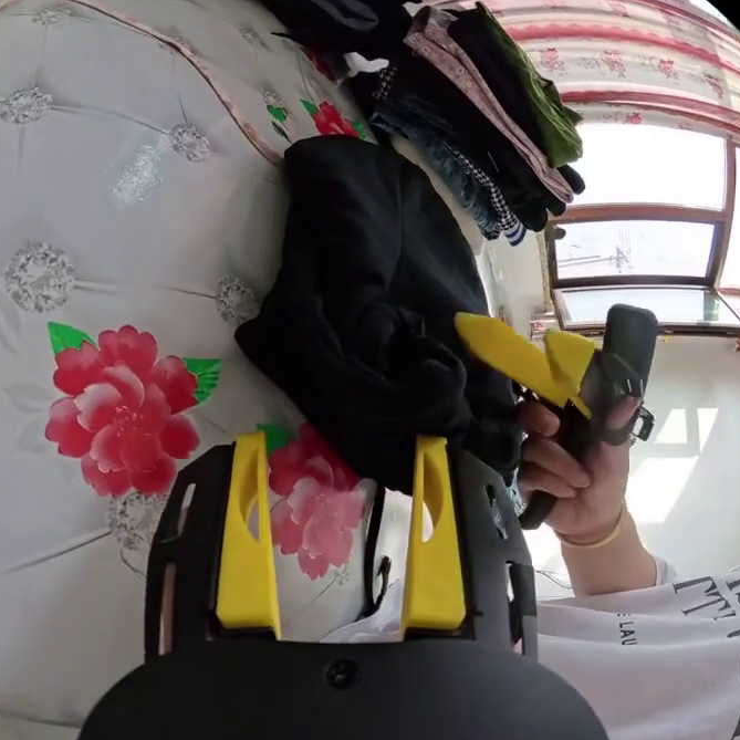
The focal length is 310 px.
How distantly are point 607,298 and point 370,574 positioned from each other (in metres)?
2.906

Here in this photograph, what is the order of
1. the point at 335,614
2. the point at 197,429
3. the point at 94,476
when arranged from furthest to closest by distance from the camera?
the point at 335,614 → the point at 197,429 → the point at 94,476

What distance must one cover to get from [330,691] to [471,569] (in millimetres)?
45

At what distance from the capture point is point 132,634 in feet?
0.294

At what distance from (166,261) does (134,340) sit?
5.6cm

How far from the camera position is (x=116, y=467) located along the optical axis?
0.387ft

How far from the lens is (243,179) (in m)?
0.229

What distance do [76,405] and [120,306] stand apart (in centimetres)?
5.8

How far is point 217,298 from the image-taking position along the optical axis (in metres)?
0.197

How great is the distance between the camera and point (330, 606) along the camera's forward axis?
0.769 feet

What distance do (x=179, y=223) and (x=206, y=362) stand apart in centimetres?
9.7

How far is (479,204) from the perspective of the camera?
1.944ft

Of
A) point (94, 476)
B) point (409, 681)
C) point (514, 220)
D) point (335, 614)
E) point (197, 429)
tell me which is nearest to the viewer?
point (409, 681)

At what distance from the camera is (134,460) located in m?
0.128

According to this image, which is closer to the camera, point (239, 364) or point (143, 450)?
point (143, 450)

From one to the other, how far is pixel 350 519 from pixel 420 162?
0.629 m

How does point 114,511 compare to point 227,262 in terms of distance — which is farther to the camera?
point 227,262

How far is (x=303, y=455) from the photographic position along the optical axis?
0.815 ft

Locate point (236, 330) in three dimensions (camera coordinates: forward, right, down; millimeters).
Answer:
(207, -93, -31)

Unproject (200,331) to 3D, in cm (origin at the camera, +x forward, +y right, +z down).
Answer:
(18.2, -10.7, -2.8)

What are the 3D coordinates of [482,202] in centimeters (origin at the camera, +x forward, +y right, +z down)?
(59.4, 23.5, -35.7)

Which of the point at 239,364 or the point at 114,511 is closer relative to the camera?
the point at 114,511

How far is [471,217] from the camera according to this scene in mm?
628
